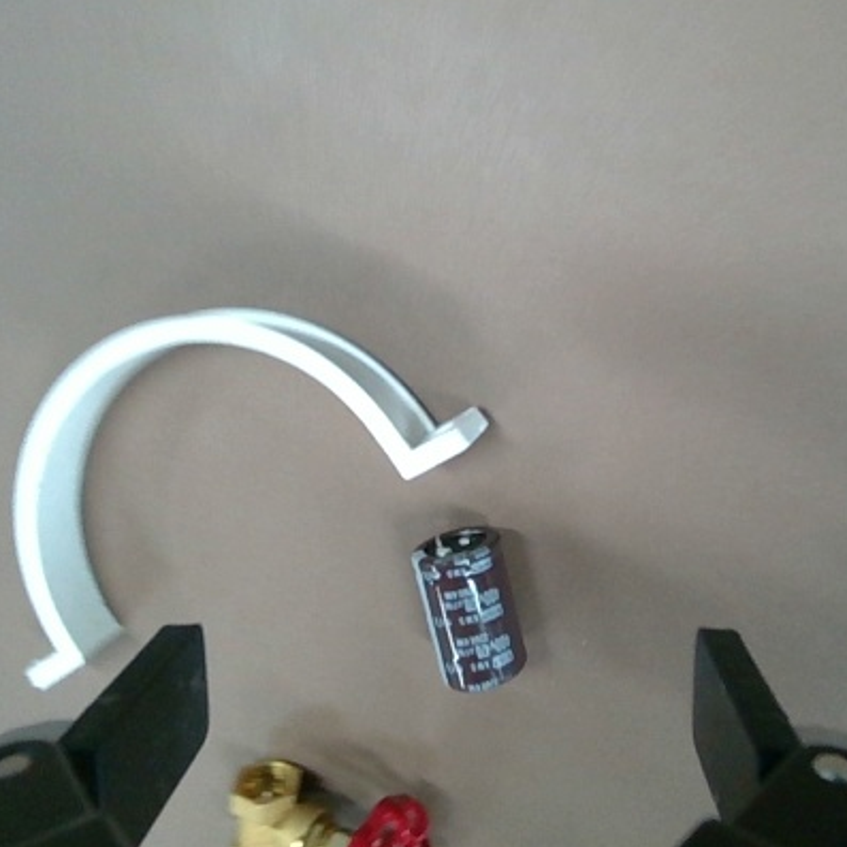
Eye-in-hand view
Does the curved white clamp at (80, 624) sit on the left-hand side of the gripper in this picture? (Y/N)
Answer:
Y
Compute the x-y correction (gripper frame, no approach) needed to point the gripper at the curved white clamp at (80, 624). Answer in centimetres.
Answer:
14.8 centimetres to the left / 4.8 centimetres down
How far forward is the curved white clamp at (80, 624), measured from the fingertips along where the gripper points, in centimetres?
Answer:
~13.9 centimetres
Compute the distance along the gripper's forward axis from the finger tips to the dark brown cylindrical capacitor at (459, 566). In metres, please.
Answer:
~0.099 metres
